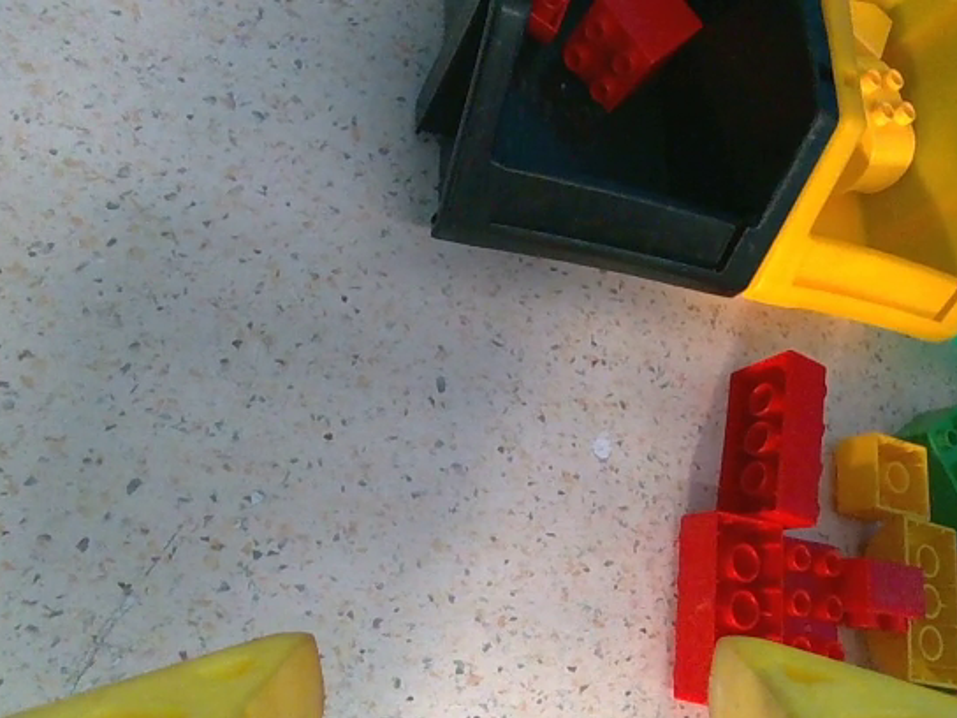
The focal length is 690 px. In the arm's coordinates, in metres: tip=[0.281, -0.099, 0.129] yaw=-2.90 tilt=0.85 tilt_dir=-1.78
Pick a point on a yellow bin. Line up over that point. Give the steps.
Yellow bin: at (936, 238)
Where the gripper would land: (332, 640)
Error right in the picture ≈ 0.246 m
Error up in the picture ≈ 0.170 m
Picture right, in the arm's axes = (cos(yaw), sin(yaw)) = (cos(-2.90), sin(-2.90)) = (-0.971, -0.239)
Picture up, in the arm's axes = (-sin(yaw), cos(yaw)) = (0.239, -0.971)
Move = error right × picture right + error up × picture up = 0.246 × (-0.971, -0.239) + 0.170 × (0.239, -0.971) = (-0.198, -0.224) m
New position = tip + move = (0.281, -0.099) + (-0.198, -0.224) = (0.083, -0.323) m
Length of the move = √((-0.198)² + (-0.224)²) = 0.299 m
Lined up before moving (within 0.02 m)? 0.299 ≥ 0.02, so no
